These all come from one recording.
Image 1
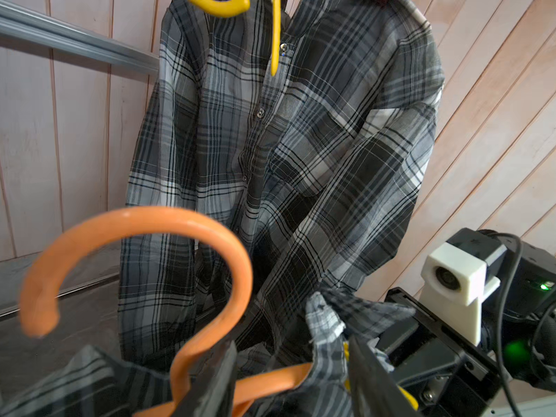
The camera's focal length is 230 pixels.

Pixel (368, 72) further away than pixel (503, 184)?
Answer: No.
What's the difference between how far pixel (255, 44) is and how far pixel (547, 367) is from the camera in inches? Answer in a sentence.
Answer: I'd say 4.2 in.
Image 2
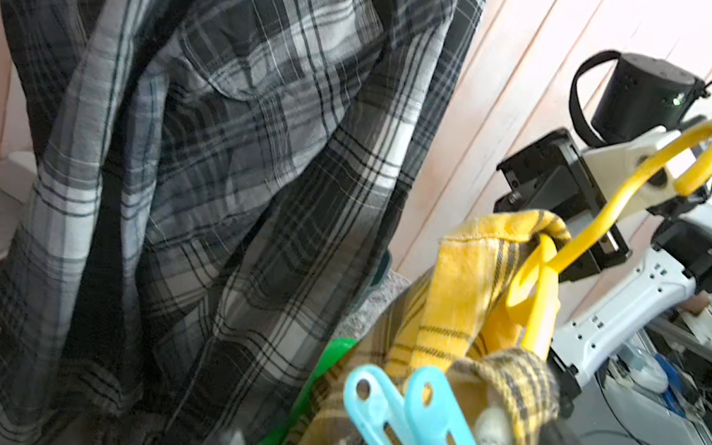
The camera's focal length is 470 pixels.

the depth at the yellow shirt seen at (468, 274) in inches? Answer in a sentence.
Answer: It's 9.9 in away.
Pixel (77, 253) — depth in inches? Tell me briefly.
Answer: 12.3 in from the camera.
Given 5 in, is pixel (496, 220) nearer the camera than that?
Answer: No.
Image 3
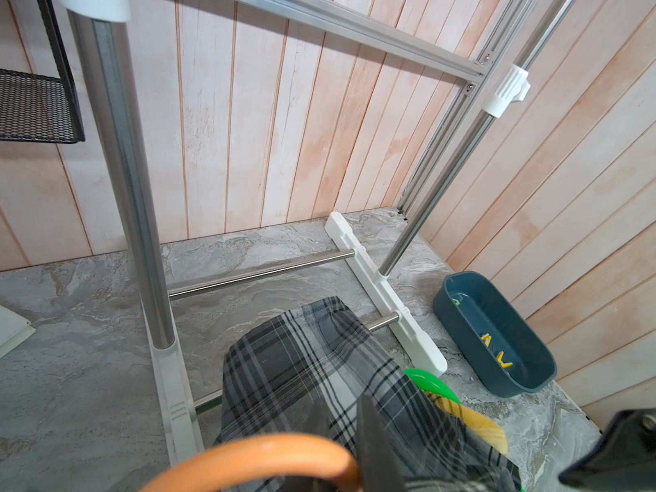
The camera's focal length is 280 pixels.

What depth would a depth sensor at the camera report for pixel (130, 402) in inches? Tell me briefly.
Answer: 13.2 in, roughly.
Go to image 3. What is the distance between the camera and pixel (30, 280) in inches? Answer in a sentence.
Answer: That's 15.6 in.
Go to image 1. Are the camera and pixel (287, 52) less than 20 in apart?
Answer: Yes.
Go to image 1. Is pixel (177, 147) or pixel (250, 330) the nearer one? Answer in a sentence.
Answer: The closer one is pixel (177, 147).
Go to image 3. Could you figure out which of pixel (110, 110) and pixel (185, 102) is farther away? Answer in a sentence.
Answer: I'd go with pixel (185, 102).
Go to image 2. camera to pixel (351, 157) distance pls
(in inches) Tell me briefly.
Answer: 13.3 in.
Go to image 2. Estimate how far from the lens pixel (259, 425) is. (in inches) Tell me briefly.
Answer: Roughly 16.2 in.
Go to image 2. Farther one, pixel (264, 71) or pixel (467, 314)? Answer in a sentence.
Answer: That would be pixel (264, 71).
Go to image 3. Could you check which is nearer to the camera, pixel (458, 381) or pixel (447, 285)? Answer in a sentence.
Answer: That would be pixel (458, 381).
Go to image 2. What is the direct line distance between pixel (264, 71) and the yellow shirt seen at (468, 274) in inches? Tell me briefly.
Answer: Somewhere around 6.9 in.
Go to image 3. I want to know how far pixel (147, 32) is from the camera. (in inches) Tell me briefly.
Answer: Maybe 13.1 in.
